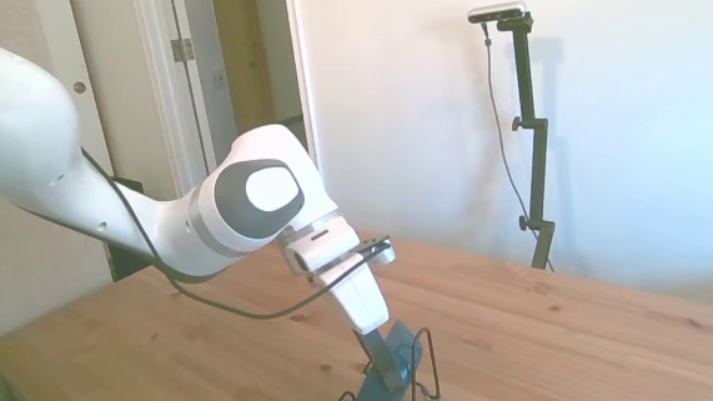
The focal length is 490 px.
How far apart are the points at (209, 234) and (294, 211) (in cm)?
9.0
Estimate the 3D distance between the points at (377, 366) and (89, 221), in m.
0.351
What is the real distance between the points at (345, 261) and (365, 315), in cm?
5.7
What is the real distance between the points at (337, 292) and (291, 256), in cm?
8.6
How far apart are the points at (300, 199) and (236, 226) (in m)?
0.081
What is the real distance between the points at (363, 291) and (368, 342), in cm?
10.3
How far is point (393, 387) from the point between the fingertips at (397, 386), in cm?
1.1
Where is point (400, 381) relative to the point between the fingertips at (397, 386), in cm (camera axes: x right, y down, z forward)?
0.2, -0.9, -0.7
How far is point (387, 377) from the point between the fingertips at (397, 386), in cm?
2.2
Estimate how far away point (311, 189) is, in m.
0.569
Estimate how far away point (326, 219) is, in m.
0.562
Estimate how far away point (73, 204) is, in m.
0.464
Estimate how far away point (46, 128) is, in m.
0.381
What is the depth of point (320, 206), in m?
0.567
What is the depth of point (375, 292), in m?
0.497
